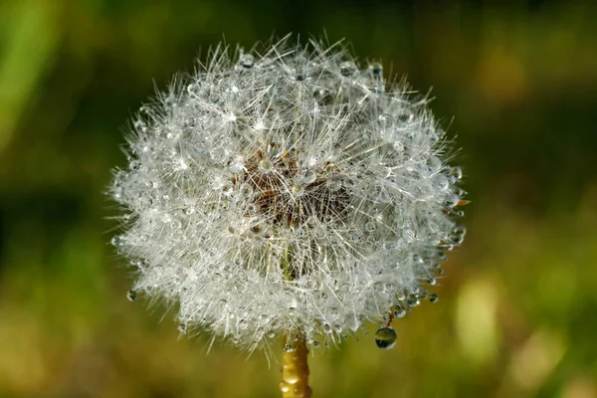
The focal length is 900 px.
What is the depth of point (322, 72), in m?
0.124
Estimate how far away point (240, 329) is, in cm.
11.3
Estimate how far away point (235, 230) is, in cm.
10.9
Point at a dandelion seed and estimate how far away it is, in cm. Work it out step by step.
Position in the image: (287, 196)
Endpoints: (113, 196), (463, 193)
Size in pixels = √((463 − 113)² + (196 − 193)²) = 350 px
True size ≈ 4.4 cm
Distance = focal length × true size ÷ size in pixels = 900 × 4.4 ÷ 350 = 11.3 cm
